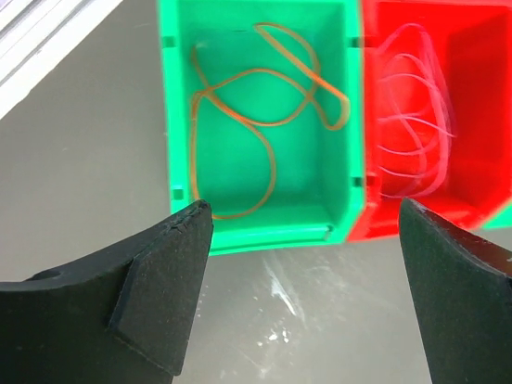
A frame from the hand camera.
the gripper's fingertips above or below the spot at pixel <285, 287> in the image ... above
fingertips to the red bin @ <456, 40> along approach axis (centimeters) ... 19.7
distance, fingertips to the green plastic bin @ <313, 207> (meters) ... 0.157
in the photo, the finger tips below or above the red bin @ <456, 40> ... below
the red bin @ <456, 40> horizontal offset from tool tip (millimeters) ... 130 right
